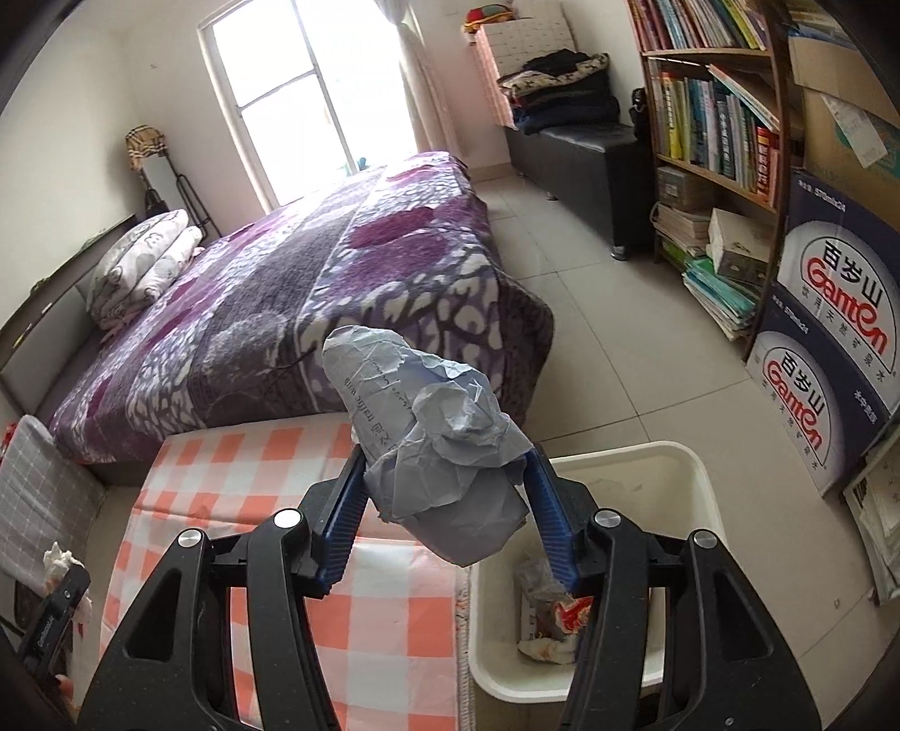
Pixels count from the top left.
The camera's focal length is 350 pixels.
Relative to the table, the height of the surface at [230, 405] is 20 mm.
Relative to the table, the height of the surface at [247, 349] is 84 mm.
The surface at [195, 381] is 67 mm above the table.
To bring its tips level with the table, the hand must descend 188 mm.
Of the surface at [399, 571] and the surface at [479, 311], the surface at [399, 571] is lower.
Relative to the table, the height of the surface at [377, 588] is 0 mm.
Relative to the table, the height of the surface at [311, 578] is 232 mm.
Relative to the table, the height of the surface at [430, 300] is 89 mm.
